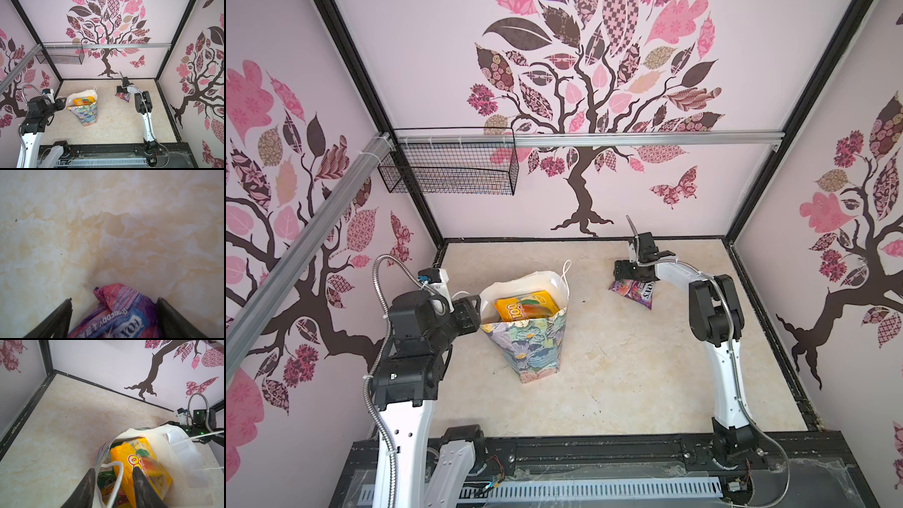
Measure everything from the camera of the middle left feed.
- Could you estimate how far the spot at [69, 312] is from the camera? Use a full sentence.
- Seen from the camera, the spot at [69, 312] lies at a depth of 9.4 centimeters.
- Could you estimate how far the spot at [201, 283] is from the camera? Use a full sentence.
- Seen from the camera, the spot at [201, 283] lies at a depth of 9.2 centimeters.
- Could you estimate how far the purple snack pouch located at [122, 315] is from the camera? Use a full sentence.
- Seen from the camera, the purple snack pouch located at [122, 315] lies at a depth of 7.3 centimeters.
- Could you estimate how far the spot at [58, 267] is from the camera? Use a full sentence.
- Seen from the camera, the spot at [58, 267] lies at a depth of 12.8 centimeters.
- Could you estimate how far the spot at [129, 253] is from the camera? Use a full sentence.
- Seen from the camera, the spot at [129, 253] lies at a depth of 10.9 centimeters.
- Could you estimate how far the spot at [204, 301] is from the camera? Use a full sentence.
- Seen from the camera, the spot at [204, 301] lies at a depth of 9.1 centimeters.
